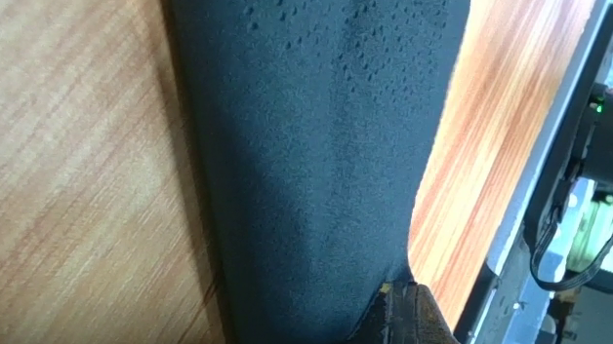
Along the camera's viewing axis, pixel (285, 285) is 9.9 centimeters out.
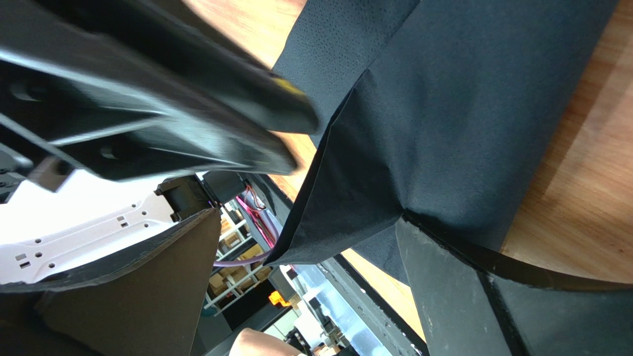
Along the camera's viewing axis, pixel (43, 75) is 9.7 centimeters out.
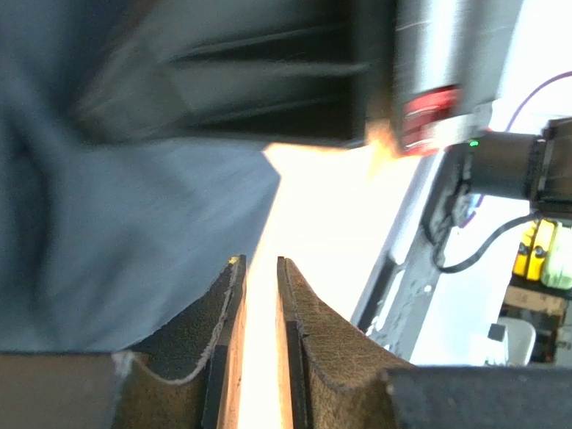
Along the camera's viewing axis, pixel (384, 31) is 9.7 centimeters out.
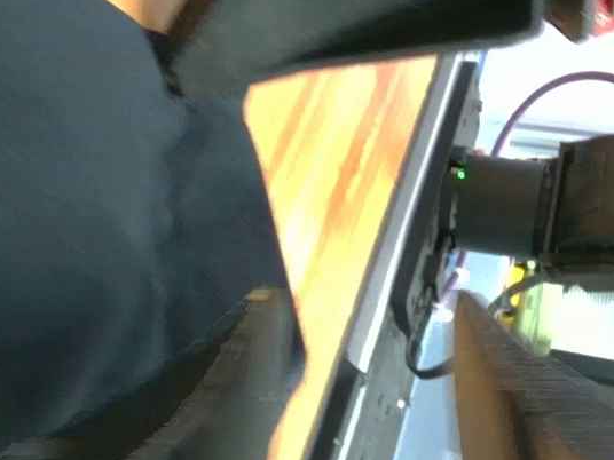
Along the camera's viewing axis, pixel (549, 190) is 43.5 centimeters out.
